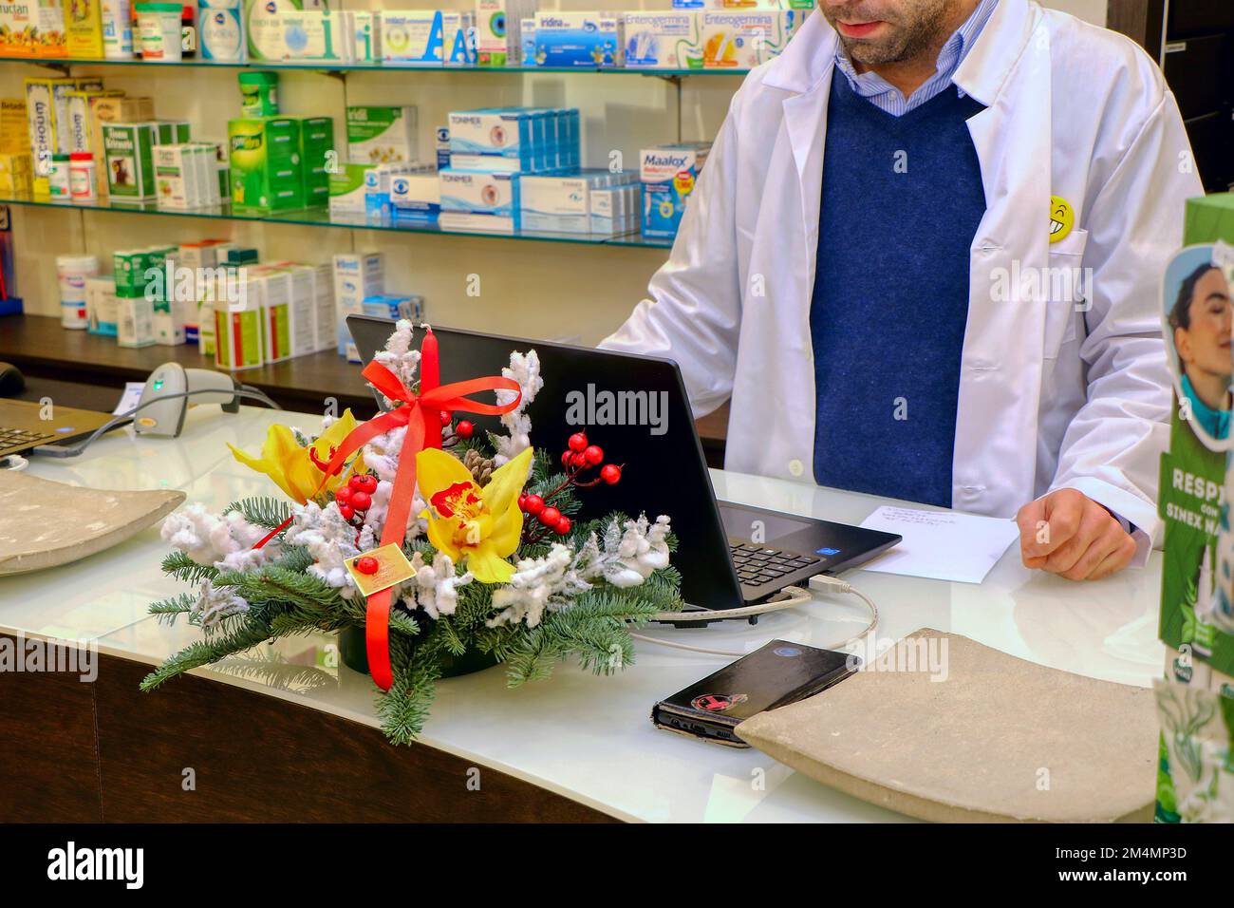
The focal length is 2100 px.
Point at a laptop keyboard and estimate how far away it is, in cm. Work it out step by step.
Position in the image: (770, 565)
Opposite edges: (733, 561), (821, 570)
Apparent size = √((821 − 733)² + (570 − 561)²) = 88 px
Real size ≈ 7.1 cm
Distance = focal length × real size ÷ apparent size = 2100 × 7.1 ÷ 88 = 169.4 cm
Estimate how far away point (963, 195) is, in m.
2.100
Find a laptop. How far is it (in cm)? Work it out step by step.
Position in the image: (650, 463)
Opposite edges: (350, 315), (835, 571)
Apparent size = √((835 − 350)² + (571 − 315)²) = 548 px
Real size ≈ 41.3 cm
Distance = focal length × real size ÷ apparent size = 2100 × 41.3 ÷ 548 = 158.3 cm
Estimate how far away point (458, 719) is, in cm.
146.3
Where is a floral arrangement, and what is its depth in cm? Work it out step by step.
Position in the image: (423, 543)
Opposite edges: (164, 558), (671, 537)
Apparent size = √((671 − 164)² + (558 − 537)²) = 507 px
Real size ≈ 35.6 cm
Distance = focal length × real size ÷ apparent size = 2100 × 35.6 ÷ 507 = 147.5 cm
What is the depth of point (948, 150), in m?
2.104
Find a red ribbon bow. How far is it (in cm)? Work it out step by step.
Position in the image: (405, 475)
Opposite edges: (373, 680), (432, 333)
Apparent size = √((432 − 373)² + (680 − 333)²) = 352 px
Real size ≈ 25.2 cm
Distance = focal length × real size ÷ apparent size = 2100 × 25.2 ÷ 352 = 150.3 cm
